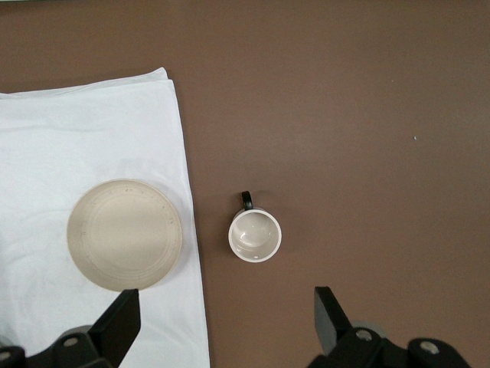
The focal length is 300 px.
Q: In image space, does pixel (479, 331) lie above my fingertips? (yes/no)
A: No.
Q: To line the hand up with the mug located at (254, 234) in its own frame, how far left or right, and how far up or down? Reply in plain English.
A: The sideways and vertical offset from the gripper's axis to the mug located at (254, 234) is 3.0 centimetres right and 9.2 centimetres down.
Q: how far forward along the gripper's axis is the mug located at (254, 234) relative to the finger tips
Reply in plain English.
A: Projected onto the approach axis, the distance from the fingertips to the mug located at (254, 234) comes to 43.6 centimetres.
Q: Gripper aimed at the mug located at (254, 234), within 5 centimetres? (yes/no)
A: No
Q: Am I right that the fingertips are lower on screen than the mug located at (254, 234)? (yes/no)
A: Yes.
